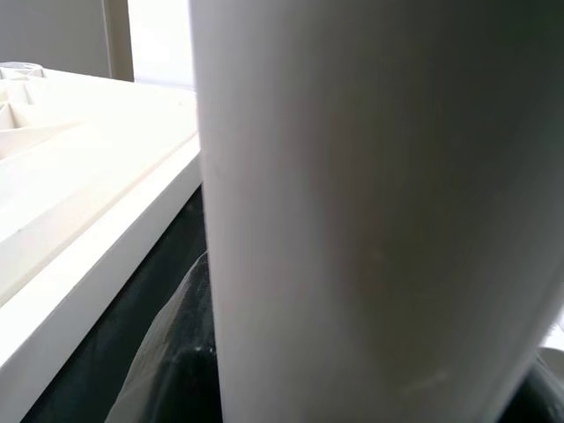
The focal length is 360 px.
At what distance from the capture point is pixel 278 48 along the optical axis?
4.8cm

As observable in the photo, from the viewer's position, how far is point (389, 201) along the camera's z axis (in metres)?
0.049

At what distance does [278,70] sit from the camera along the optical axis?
49 millimetres

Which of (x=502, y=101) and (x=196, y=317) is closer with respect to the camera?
(x=502, y=101)

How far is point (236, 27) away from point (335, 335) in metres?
0.050

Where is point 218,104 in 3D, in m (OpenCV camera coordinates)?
(-0.010, -0.016, 0.057)

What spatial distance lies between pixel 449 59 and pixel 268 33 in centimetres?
2.3

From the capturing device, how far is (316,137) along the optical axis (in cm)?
4.9

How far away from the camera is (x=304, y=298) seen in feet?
0.189

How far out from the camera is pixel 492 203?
4.8cm

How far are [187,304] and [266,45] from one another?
47 mm

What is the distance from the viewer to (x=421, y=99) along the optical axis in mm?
44

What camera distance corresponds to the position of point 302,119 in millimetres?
49

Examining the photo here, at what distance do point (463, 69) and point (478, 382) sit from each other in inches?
2.09

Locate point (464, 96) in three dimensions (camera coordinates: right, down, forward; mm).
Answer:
(23, -13, 44)

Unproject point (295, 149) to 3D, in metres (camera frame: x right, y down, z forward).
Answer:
(0.002, -0.008, 0.050)

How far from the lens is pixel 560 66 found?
43 mm

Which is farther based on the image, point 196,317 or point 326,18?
point 196,317
